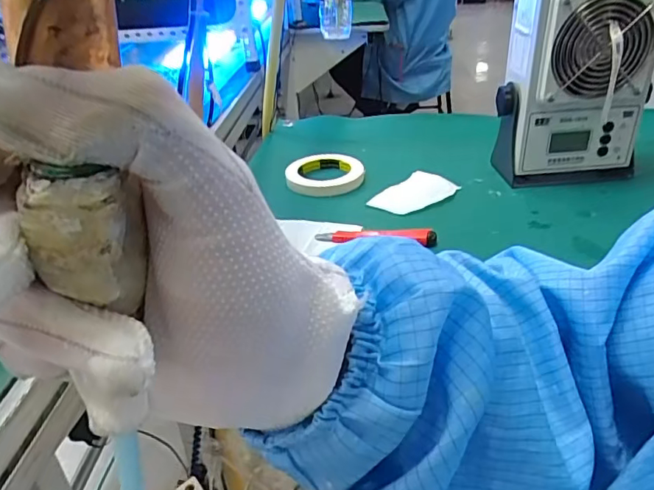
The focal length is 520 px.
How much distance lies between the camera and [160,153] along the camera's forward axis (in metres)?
0.115

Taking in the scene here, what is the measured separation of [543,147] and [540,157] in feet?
0.044

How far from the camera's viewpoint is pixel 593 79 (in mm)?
603

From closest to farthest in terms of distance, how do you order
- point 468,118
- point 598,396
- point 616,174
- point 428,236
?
1. point 598,396
2. point 428,236
3. point 616,174
4. point 468,118

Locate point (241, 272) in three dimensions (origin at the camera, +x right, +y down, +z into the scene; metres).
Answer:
(-0.022, 0.007, 0.133)

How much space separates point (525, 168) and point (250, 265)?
61.0 cm

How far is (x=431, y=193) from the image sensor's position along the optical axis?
2.260ft

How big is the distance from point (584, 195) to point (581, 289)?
46.1 centimetres

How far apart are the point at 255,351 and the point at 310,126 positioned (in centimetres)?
78.6

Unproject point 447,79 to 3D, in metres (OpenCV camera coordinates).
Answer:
(0.608, -0.839, 2.607)

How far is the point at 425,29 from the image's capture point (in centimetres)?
246.5

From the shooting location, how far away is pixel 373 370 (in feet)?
0.560

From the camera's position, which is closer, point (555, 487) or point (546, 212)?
point (555, 487)

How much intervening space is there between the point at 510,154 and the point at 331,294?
588mm

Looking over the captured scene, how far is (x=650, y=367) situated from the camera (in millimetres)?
232

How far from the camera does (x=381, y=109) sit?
8.209 ft

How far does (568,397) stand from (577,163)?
0.504 metres

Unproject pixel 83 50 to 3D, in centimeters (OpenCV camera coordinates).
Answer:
(-5.8, -4.7, 12.4)

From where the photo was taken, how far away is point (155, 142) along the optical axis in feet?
0.371

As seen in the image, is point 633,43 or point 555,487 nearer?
point 555,487

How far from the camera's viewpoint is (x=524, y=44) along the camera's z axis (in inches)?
24.30

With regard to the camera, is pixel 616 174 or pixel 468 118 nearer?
pixel 616 174

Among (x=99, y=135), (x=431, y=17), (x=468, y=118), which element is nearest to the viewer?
(x=99, y=135)
